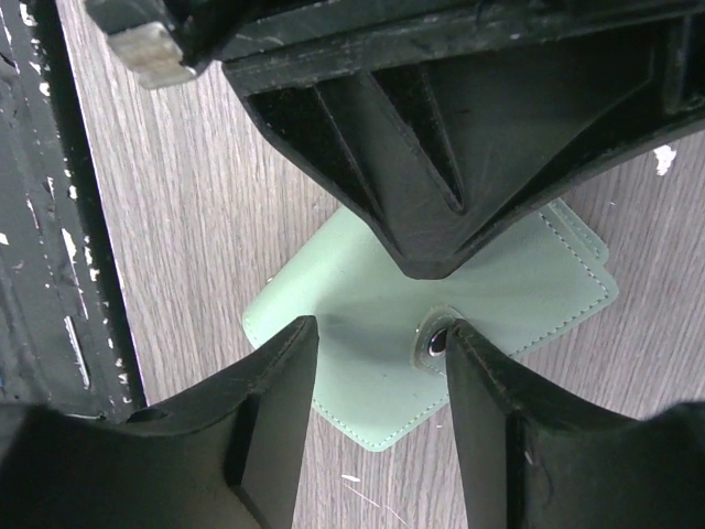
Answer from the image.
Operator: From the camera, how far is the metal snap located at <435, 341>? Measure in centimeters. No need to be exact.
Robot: 15 centimeters
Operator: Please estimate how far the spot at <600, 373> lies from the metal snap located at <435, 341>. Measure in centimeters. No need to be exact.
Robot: 8 centimeters
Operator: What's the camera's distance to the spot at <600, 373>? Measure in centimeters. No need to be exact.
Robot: 17 centimeters
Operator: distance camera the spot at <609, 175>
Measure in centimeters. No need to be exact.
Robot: 14 centimeters
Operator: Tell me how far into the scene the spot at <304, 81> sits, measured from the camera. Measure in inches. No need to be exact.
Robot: 3 inches
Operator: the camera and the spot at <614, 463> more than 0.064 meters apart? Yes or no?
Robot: no
